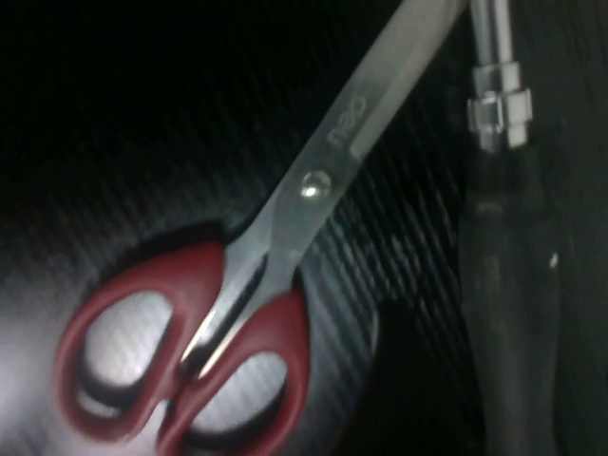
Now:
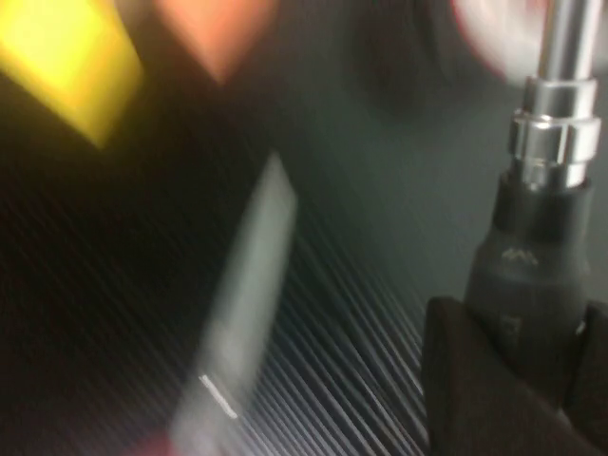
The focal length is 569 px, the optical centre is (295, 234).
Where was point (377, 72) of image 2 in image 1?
out of view
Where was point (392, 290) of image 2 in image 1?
out of view
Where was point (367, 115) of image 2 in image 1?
out of view
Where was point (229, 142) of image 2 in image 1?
out of view
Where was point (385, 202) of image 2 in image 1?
out of view
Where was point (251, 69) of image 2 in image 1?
out of view
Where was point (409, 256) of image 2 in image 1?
out of view
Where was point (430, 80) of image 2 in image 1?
out of view
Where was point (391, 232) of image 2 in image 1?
out of view
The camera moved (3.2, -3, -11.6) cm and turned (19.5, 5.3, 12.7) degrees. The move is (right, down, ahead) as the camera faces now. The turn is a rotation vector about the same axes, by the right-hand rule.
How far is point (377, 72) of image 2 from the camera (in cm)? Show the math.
In image 1: out of view, so can't triangulate
Estimated depth ≈ 24.9 cm
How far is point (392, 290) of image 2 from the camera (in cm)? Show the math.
In image 1: out of view, so can't triangulate
Estimated depth ≈ 26.1 cm
